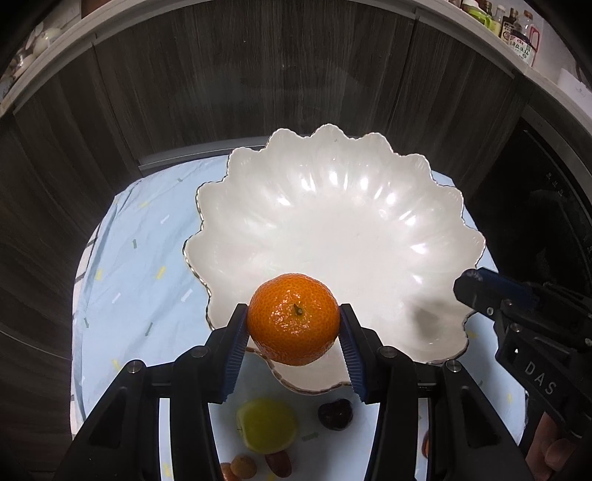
- On screen, must the white scalloped bowl @ <356, 216> move down or up to reach the mandarin?
(A) up
(B) down
- (B)
- Compared with 0.02 meters, is the mandarin wider?
(A) No
(B) Yes
- (B)
- With respect to the camera, is the white scalloped bowl @ <356, 216> moved farther or closer when it's brought to the mandarin?
(A) closer
(B) farther
- (A)
